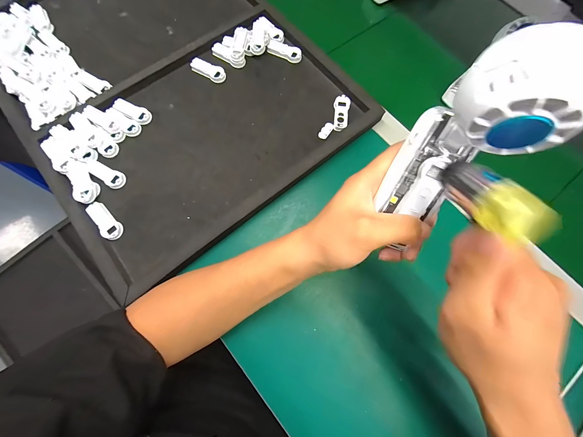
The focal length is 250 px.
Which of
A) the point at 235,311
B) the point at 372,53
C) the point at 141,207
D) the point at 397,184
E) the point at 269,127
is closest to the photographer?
the point at 397,184

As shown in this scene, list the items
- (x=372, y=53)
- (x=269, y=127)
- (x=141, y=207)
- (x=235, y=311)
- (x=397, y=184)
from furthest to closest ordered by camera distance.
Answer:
(x=372, y=53) → (x=269, y=127) → (x=141, y=207) → (x=235, y=311) → (x=397, y=184)

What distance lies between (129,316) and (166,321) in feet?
0.127

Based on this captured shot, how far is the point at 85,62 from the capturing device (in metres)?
0.388

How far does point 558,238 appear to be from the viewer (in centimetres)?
58.1

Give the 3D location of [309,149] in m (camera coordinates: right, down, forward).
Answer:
(0.026, -0.098, 0.355)

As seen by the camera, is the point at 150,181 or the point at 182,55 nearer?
the point at 150,181

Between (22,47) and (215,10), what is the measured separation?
0.980 ft

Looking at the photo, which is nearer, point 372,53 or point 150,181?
point 150,181

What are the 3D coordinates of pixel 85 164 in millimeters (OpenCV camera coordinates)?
(-277, -73, 337)

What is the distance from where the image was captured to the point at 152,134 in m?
0.365

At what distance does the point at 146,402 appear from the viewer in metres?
0.230

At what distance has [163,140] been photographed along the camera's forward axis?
364 mm

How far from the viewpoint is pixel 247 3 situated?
0.413 metres

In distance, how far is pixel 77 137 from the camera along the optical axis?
344 millimetres

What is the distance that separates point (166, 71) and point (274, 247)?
0.342 meters

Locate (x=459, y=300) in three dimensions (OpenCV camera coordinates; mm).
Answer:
(105, 52, 157)

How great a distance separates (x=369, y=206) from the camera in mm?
203

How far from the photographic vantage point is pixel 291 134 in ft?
1.205

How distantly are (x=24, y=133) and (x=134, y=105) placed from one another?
5.64 inches

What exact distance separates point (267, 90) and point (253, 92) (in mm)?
22

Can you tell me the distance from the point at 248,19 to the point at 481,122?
0.411m
